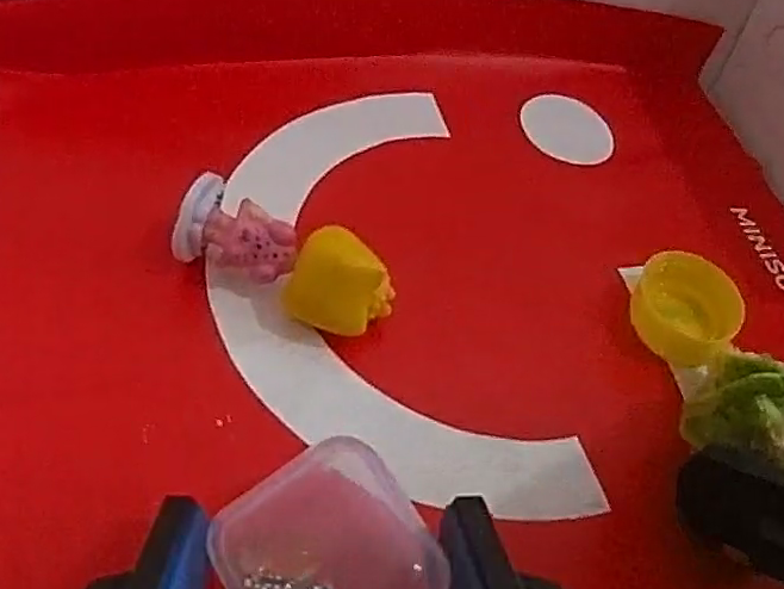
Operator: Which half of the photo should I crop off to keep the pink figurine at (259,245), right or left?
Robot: right
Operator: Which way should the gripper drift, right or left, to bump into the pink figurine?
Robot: left
